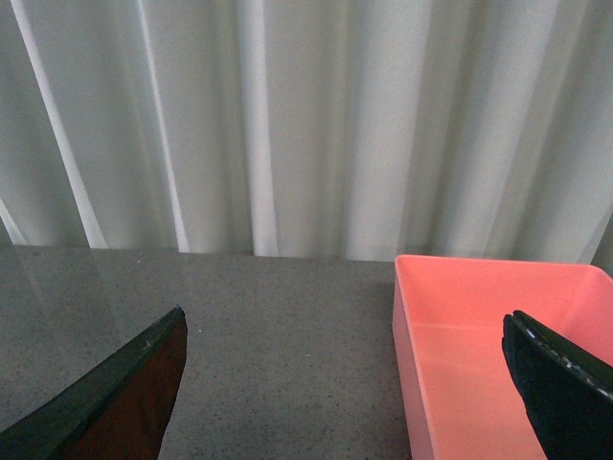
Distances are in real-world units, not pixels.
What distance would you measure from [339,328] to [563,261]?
1.310 feet

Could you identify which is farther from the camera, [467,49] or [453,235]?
[453,235]

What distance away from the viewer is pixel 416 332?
0.51 meters

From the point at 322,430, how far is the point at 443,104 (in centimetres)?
45.9

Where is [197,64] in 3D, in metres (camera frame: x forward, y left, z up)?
(0.530, 0.152, 0.238)

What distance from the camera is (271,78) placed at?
50.7 centimetres

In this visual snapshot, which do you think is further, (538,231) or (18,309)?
(538,231)

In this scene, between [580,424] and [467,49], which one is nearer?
[580,424]

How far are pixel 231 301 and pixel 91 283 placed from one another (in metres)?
0.23

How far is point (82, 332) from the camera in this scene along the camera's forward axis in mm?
502

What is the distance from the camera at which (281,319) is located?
52.8cm

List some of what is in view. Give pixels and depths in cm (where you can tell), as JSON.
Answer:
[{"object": "desktop", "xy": [278, 335], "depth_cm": 50.1}, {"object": "pink bin", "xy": [499, 354]}]

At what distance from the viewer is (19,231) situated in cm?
66.9

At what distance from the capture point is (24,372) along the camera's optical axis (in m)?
0.44

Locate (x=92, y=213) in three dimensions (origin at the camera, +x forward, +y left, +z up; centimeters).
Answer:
(64.0, 36.2, 3.6)

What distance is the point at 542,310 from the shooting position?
50.3cm

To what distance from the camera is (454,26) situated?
49.1 centimetres
